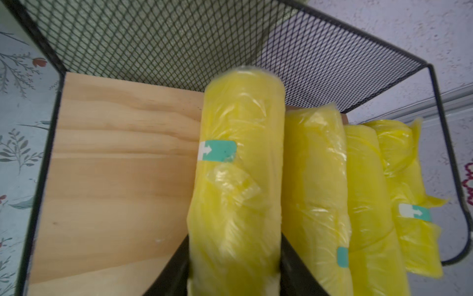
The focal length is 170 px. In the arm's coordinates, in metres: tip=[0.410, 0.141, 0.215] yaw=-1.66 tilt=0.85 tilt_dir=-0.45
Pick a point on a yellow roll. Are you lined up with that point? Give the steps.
Yellow roll: pixel (234, 217)
Where the gripper would land if lowered vertically: (235, 239)
Error right in the image ≈ -0.012 m
Error up in the image ≈ 0.013 m
Image right, in the arm's axes = (cos(yaw), sin(yaw)) = (cos(-1.66), sin(-1.66)) = (-0.089, -0.996)
Image up, in the arm's axes = (-sin(yaw), cos(yaw)) = (0.996, -0.089)
Move = error right * image right + error up * image up = -0.012 * (-0.089, -0.996) + 0.013 * (0.996, -0.089) = (0.014, 0.011) m
Goal = tip + move = (0.410, 0.141) + (0.014, 0.011) = (0.424, 0.152) m
Length of the move = sqrt(0.014^2 + 0.011^2) = 0.018 m
Lined up (within 0.02 m)? 0.018 < 0.02, so yes
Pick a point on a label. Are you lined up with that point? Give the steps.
Label: pixel (409, 211)
Where the gripper would land if lowered vertically: (235, 239)
Error right in the image ≈ 0.157 m
Error up in the image ≈ 0.014 m
Image right, in the arm's axes = (cos(yaw), sin(yaw)) = (cos(-1.66), sin(-1.66)) = (-0.089, -0.996)
Image up, in the arm's axes = (-sin(yaw), cos(yaw)) = (0.996, -0.089)
Move = error right * image right + error up * image up = 0.157 * (-0.089, -0.996) + 0.014 * (0.996, -0.089) = (0.000, -0.158) m
Goal = tip + move = (0.410, 0.141) + (0.000, -0.158) = (0.410, -0.017) m
Length of the move = sqrt(0.000^2 + (-0.158)^2) = 0.158 m
Lined up (within 0.02 m)? 0.158 >= 0.02, so no
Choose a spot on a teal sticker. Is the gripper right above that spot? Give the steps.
Teal sticker: pixel (215, 150)
Where the gripper would land if lowered vertically: (235, 239)
Error right in the image ≈ -0.020 m
Error up in the image ≈ 0.041 m
Image right, in the arm's axes = (cos(yaw), sin(yaw)) = (cos(-1.66), sin(-1.66)) = (-0.089, -0.996)
Image up, in the arm's axes = (-sin(yaw), cos(yaw)) = (0.996, -0.089)
Move = error right * image right + error up * image up = -0.020 * (-0.089, -0.996) + 0.041 * (0.996, -0.089) = (0.043, 0.016) m
Goal = tip + move = (0.410, 0.141) + (0.043, 0.016) = (0.453, 0.157) m
Length of the move = sqrt(0.043^2 + 0.016^2) = 0.046 m
Lined up (within 0.02 m)? 0.046 >= 0.02, so no
